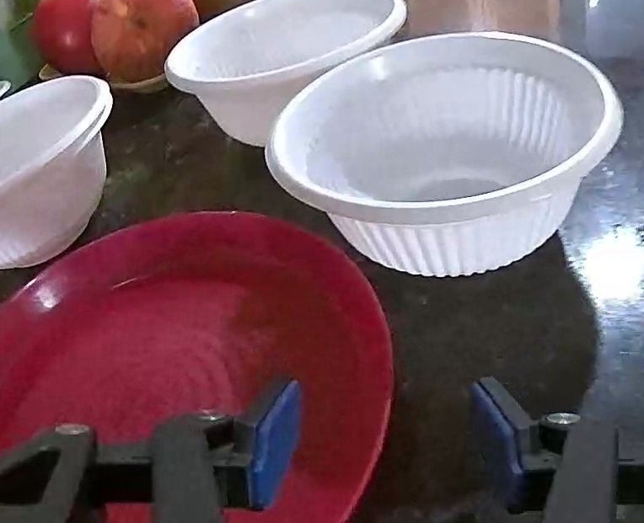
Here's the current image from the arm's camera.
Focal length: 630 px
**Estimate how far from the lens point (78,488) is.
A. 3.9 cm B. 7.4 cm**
B

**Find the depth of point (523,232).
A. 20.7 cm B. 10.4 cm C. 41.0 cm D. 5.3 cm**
A

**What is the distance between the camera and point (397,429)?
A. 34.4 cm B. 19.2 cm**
B

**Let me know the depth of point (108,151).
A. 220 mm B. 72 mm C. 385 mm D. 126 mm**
C

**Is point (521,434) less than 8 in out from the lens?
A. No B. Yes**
B

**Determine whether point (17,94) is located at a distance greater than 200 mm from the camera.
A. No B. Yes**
B

